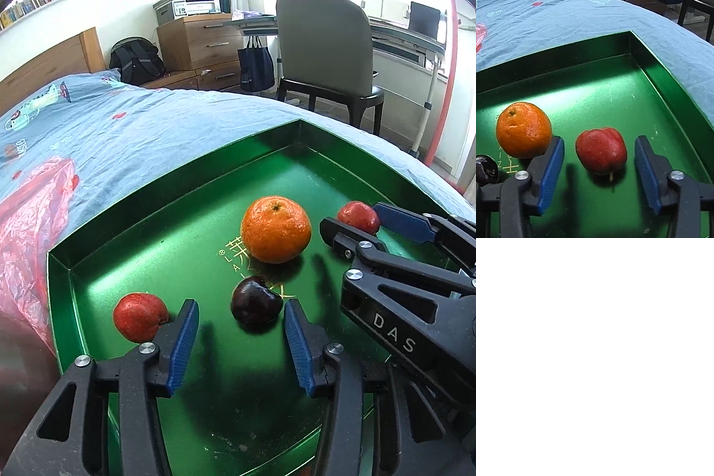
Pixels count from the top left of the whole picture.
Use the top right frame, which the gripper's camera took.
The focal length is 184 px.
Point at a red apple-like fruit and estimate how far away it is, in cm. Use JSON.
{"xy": [601, 150], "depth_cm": 10.7}
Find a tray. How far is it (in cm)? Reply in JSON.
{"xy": [664, 71], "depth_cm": 15.1}
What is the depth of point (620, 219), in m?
0.10
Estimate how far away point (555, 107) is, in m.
0.17
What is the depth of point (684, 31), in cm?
28.3
